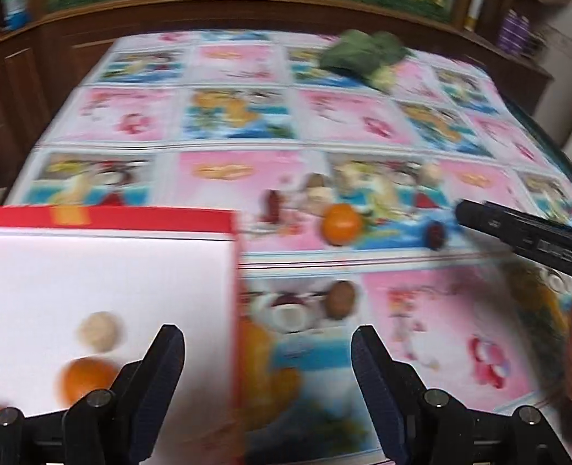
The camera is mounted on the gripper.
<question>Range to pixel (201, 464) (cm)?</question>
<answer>approximately 14.0 cm</answer>
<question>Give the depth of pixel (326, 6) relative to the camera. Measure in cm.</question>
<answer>approximately 109.8 cm</answer>
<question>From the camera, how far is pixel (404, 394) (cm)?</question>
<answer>approximately 7.7 cm</answer>
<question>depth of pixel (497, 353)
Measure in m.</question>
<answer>approximately 0.215 m</answer>
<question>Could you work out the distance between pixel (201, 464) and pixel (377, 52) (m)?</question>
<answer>approximately 0.534 m</answer>
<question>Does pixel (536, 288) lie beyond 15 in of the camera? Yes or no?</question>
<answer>no</answer>
